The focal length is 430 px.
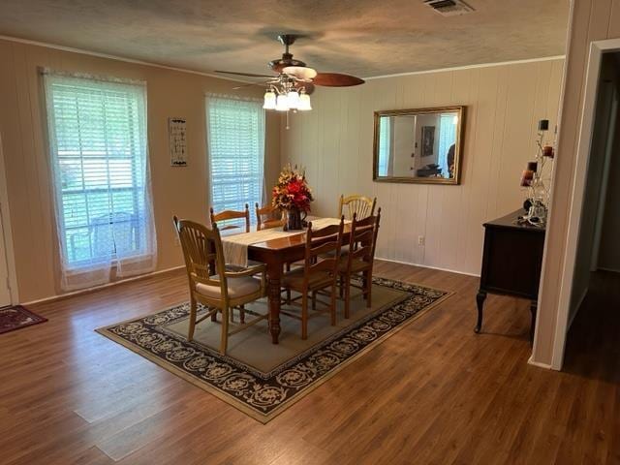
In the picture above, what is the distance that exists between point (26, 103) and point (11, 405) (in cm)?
272

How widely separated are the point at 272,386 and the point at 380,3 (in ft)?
8.24

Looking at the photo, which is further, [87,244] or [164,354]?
[87,244]

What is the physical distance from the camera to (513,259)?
3.22 meters

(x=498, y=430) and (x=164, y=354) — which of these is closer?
(x=498, y=430)

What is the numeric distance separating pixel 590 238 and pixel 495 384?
2.21m

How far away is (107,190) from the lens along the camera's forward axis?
450 cm

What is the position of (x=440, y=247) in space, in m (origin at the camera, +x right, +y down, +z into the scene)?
(1.61, 0.19, 5.32)

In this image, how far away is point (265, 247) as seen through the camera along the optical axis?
3.15 m

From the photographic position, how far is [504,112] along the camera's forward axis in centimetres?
468

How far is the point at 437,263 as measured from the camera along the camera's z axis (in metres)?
5.37

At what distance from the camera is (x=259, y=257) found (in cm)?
322

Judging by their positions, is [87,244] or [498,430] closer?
[498,430]

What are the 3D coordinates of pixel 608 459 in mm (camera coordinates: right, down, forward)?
(1430, 1087, 2057)

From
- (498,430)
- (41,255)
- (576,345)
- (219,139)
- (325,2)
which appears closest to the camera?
(498,430)

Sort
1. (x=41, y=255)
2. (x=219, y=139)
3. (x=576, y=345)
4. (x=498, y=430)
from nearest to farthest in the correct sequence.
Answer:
(x=498, y=430) < (x=576, y=345) < (x=41, y=255) < (x=219, y=139)

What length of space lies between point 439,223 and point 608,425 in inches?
125

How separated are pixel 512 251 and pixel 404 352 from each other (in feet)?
3.63

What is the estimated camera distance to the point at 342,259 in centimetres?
383

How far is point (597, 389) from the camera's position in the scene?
2.65 meters

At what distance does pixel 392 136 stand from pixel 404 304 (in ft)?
7.70

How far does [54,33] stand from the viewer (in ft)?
11.7

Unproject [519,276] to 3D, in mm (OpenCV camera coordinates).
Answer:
(1565, 329, 3207)
